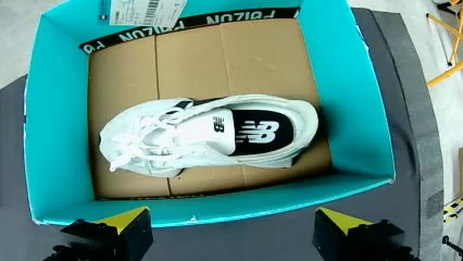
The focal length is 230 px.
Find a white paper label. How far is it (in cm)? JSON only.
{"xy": [132, 8], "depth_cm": 27.2}
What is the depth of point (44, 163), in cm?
21.5
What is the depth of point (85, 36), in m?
0.302
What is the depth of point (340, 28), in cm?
23.8
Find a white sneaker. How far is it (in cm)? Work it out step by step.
Pixel: (158, 137)
Edges: (205, 100), (211, 165)
Size in the image = sqrt((211 - 205)**2 + (165 - 100)**2) = 65 px
Actual size ~ 7.3 cm
Distance = focal length * actual size / size in the image = 230 * 7.3 / 65 = 25.8 cm
